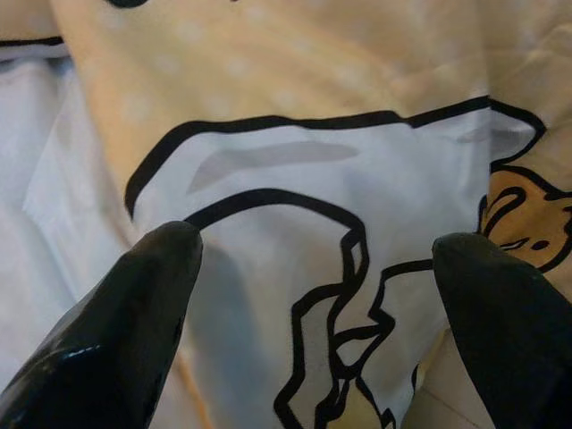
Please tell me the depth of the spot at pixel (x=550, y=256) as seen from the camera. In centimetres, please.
26.7cm
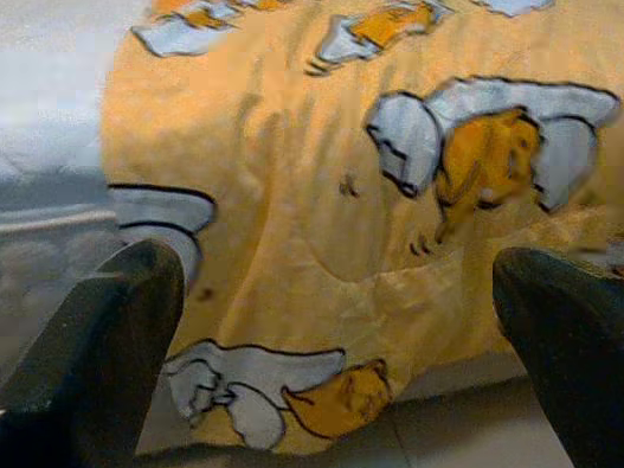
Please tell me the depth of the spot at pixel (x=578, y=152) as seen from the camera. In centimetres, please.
53.3cm
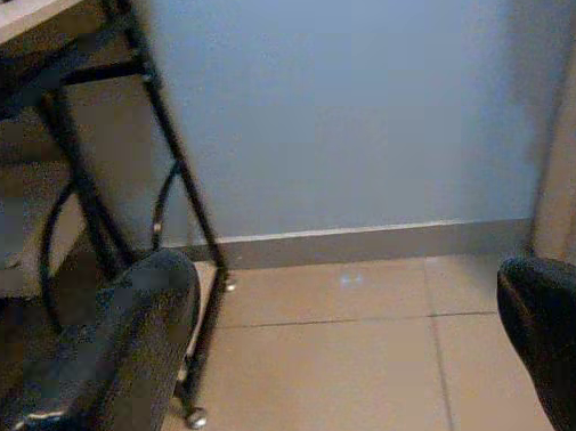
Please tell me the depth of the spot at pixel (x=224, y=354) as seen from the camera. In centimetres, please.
94.6cm
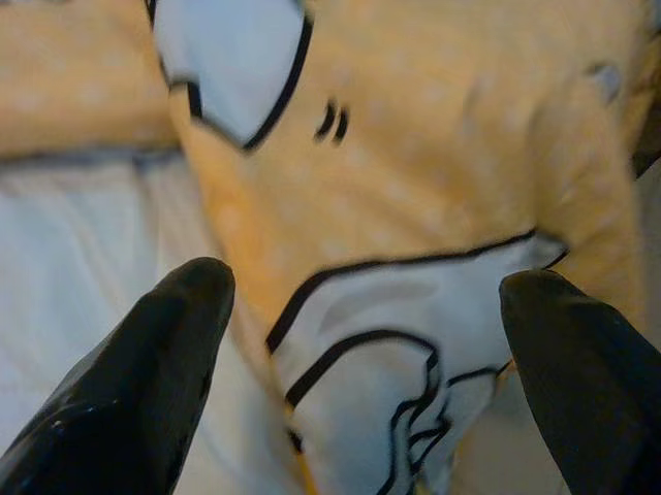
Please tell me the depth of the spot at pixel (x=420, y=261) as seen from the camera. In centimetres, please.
20.5cm
